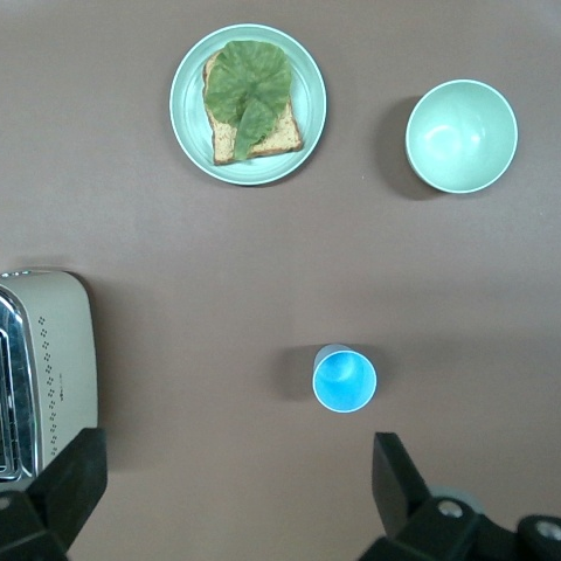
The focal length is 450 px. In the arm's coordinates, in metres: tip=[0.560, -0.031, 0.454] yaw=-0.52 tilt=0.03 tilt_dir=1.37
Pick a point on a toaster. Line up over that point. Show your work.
Toaster: pixel (12, 333)
Where the gripper would land: (265, 311)
Error right in the image ≈ -0.248 m
Error up in the image ≈ 0.002 m
Image right, in the arm's axes = (cos(yaw), sin(yaw)) = (cos(-0.52), sin(-0.52)) = (0.868, -0.497)
Image up, in the arm's axes = (-sin(yaw), cos(yaw)) = (0.497, 0.868)
Move = error right × image right + error up × image up = -0.248 × (0.868, -0.497) + 0.002 × (0.497, 0.868) = (-0.214, 0.125) m
New position = tip + move = (0.560, -0.031) + (-0.214, 0.125) = (0.346, 0.094) m
Length of the move = √((-0.214)² + 0.125²) = 0.248 m
Lined up before the move (within 0.02 m)? 0.248 ≥ 0.02, so no
